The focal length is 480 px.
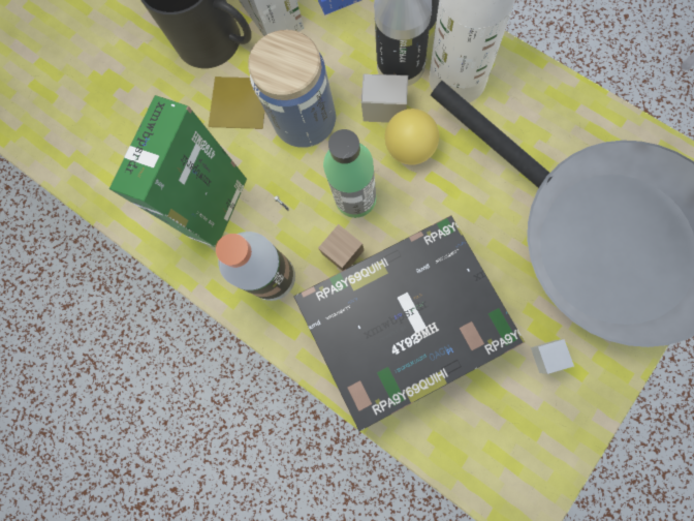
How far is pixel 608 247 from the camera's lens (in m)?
0.57

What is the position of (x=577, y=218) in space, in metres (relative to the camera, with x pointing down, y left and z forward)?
(-0.051, -0.284, 0.578)

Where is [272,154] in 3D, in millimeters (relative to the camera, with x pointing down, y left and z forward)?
(-138, 97, 636)

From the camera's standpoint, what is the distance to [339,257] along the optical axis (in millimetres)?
561

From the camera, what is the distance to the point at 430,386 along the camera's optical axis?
0.50m

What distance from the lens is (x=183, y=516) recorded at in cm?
132.3

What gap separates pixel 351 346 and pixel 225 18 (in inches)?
17.41

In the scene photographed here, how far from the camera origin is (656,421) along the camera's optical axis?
1.26 meters

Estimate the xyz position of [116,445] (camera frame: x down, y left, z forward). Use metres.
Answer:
(0.515, 0.642, 1.378)

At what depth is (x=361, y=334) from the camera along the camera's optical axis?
1.705ft

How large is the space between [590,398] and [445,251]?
9.43 inches

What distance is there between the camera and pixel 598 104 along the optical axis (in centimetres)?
60.9

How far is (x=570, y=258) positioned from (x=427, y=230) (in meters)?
0.19

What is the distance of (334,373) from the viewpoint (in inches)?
20.24

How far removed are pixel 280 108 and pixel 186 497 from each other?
119.6 cm

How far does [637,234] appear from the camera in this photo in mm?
568

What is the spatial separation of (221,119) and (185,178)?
0.632 feet
